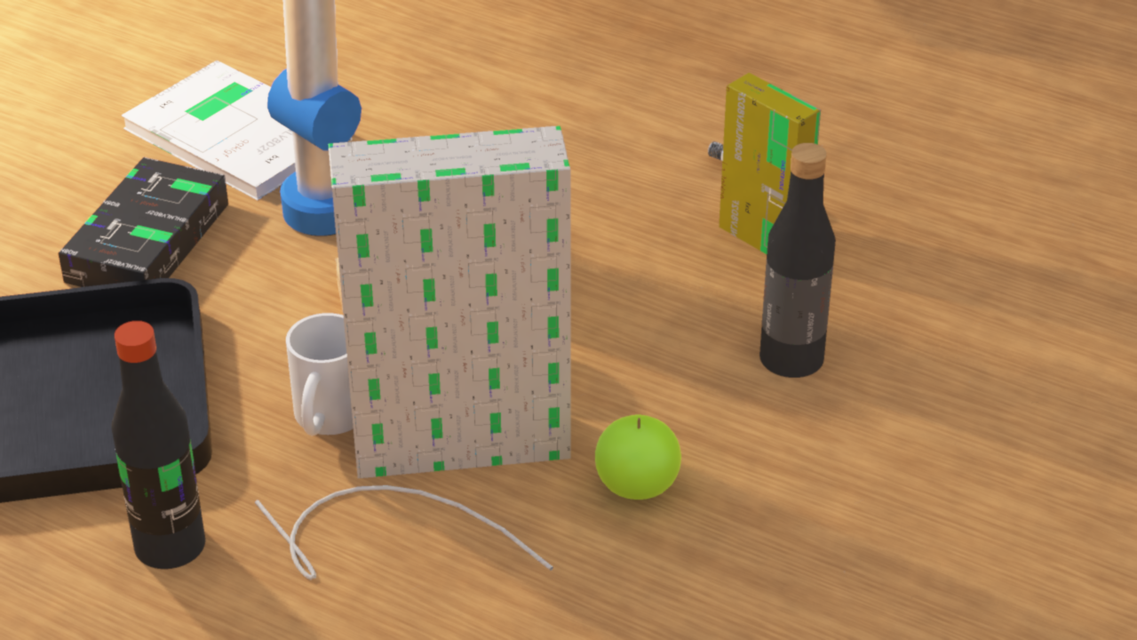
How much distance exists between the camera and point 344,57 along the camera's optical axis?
239.3cm

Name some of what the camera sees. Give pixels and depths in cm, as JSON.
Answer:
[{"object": "bottle", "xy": [799, 272], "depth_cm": 189.6}]

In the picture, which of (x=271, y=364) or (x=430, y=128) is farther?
(x=430, y=128)

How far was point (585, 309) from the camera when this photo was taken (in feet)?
6.728

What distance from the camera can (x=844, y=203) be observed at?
2.182 m

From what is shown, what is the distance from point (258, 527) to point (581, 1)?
2.947ft

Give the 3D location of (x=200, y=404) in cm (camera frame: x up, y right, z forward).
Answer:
(-7.5, -32.6, 190.2)

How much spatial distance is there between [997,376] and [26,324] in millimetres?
910

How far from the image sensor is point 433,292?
5.746 ft

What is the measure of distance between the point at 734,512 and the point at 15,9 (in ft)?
3.710

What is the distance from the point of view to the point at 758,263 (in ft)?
6.907

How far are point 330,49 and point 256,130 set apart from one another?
250 millimetres

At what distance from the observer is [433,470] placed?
6.159 feet

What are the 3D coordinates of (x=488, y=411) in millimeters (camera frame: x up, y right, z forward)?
(-78, -68, 1842)

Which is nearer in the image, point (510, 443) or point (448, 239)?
point (448, 239)

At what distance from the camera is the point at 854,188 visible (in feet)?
7.223

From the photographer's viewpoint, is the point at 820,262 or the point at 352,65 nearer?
the point at 820,262

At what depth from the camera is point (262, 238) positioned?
2.137 m
